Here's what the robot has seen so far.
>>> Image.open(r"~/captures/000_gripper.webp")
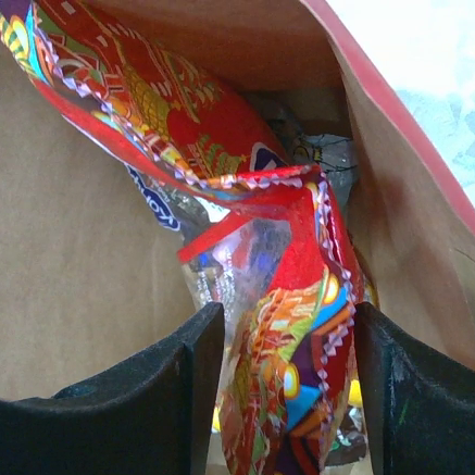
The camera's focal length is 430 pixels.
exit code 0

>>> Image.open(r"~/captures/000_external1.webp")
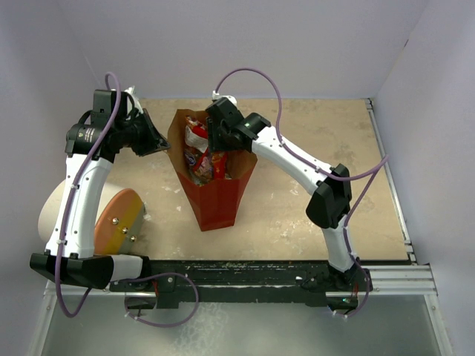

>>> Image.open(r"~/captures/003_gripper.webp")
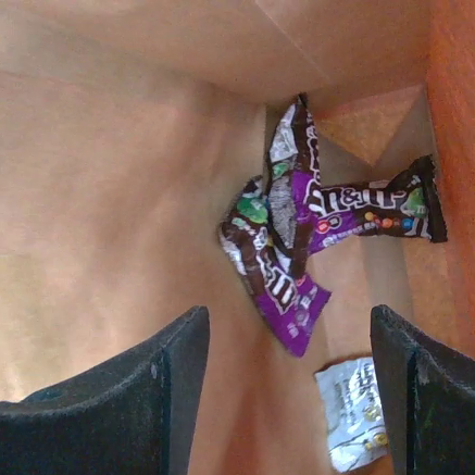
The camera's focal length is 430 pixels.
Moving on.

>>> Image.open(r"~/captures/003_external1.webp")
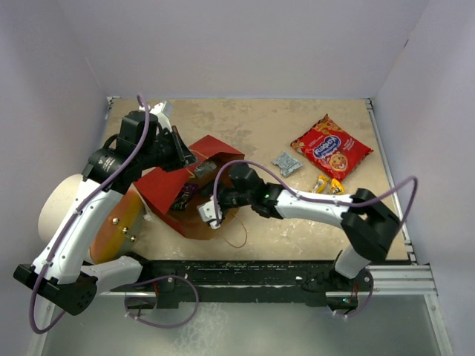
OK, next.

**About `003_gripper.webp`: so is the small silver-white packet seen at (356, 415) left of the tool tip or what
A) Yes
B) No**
B

